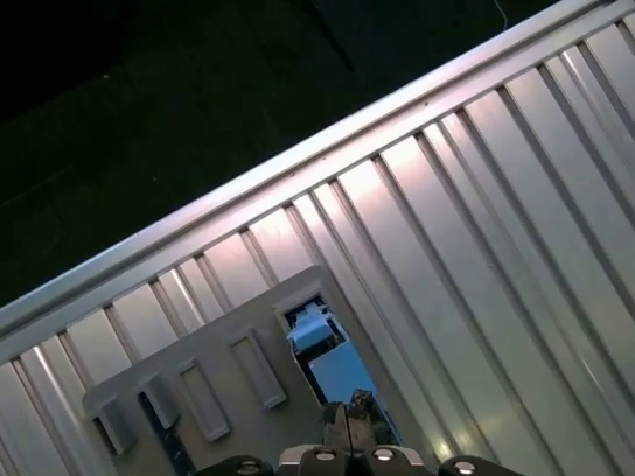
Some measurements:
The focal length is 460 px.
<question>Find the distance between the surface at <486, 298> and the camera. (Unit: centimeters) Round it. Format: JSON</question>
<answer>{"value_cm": 36}</answer>
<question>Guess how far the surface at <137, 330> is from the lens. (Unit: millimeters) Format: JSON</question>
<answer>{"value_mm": 351}</answer>
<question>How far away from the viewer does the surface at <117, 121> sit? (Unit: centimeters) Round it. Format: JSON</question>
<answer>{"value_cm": 115}</answer>
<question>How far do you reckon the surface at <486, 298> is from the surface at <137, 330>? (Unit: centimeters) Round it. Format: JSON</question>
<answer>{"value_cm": 27}</answer>
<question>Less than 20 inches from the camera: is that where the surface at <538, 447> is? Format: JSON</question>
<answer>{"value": true}</answer>
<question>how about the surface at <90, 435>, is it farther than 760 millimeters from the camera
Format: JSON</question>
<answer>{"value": false}</answer>
